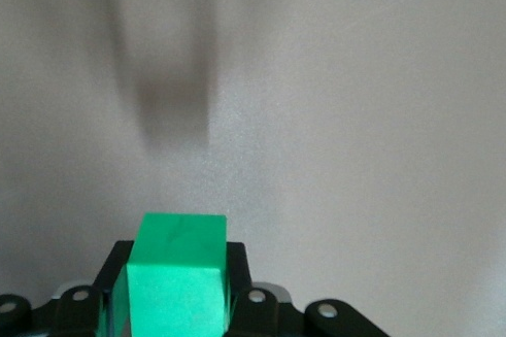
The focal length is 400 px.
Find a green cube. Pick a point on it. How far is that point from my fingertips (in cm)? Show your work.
Where the fingertips would meet: pixel (179, 282), depth ≈ 16.4 cm
Green cube: pixel (177, 276), depth ≈ 13.4 cm
Forward = object depth - fingertip depth = 13.4 - 16.4 = -3.0 cm
Right of the fingertips ≈ 0.1 cm
Down from the fingertips ≈ -1.3 cm
Distance = √(forward² + right² + down²) = √((-3.0)² + 0.1² + (-1.3)²) = 3.3 cm
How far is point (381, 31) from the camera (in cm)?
20.9
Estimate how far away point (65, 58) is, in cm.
21.6
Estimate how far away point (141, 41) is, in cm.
21.3
